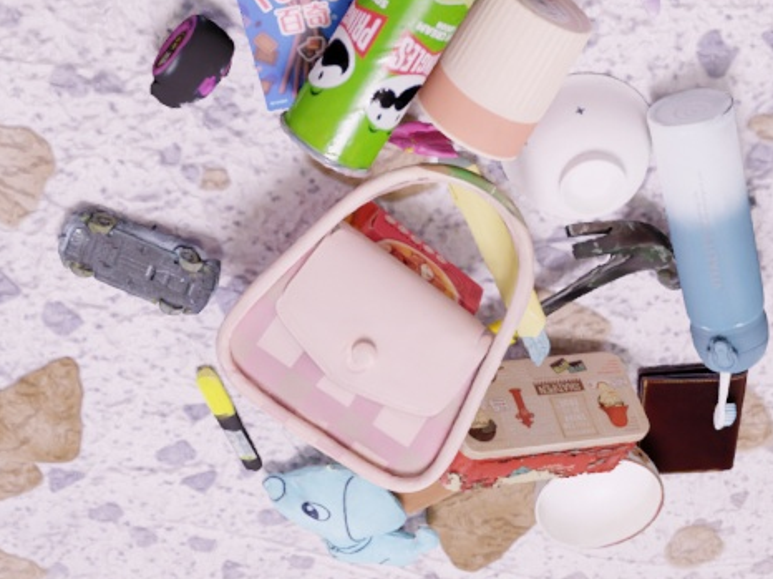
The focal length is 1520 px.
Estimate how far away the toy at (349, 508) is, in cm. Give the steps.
Edges: (292, 469), (409, 564)
Physical size parallel to the image plane ≈ 13.2 cm
Size in pixels = √((409 - 292)² + (564 - 469)²) = 151 px
Distance from the camera = focal length × physical size / size in pixels = 1520 × 13.2 / 151 = 132.9 cm
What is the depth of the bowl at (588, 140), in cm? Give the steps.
Edges: (634, 87), (544, 220)
Physical size parallel to the image plane ≈ 11.8 cm
Size in pixels = √((634 - 544)² + (220 - 87)²) = 161 px
Distance from the camera = focal length × physical size / size in pixels = 1520 × 11.8 / 161 = 111.4 cm
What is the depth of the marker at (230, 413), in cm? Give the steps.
Edges: (201, 365), (256, 471)
Physical size parallel to the image plane ≈ 9.9 cm
Size in pixels = √((256 - 201)² + (471 - 365)²) = 119 px
Distance from the camera = focal length × physical size / size in pixels = 1520 × 9.9 / 119 = 126.5 cm
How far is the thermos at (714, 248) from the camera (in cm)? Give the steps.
Edges: (686, 89), (732, 372)
Physical size parallel to the image plane ≈ 21.7 cm
Size in pixels = √((732 - 686)² + (372 - 89)²) = 287 px
Distance from the camera = focal length × physical size / size in pixels = 1520 × 21.7 / 287 = 114.9 cm
